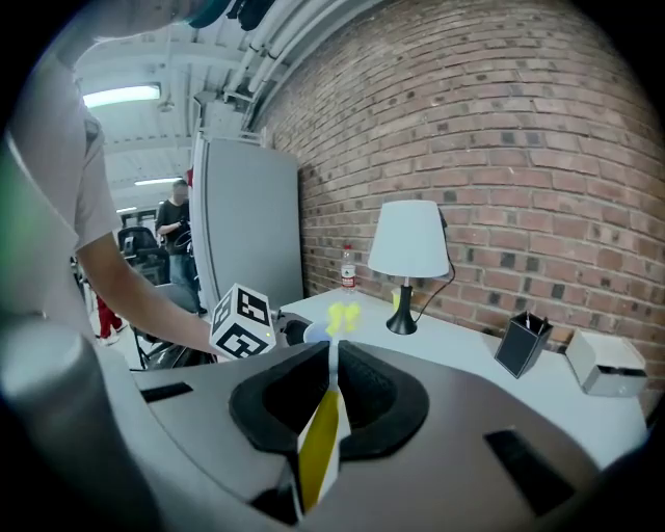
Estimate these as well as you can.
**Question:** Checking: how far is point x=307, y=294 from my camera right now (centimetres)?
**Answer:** 110.5 cm

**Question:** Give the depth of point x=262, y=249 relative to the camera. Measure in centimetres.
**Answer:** 77.8 cm

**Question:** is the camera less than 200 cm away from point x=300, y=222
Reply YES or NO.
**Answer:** YES

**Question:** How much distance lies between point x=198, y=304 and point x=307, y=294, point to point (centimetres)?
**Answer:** 71.2 cm

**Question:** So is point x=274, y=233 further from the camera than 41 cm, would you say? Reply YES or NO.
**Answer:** YES

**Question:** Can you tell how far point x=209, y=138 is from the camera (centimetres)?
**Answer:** 48.7 cm

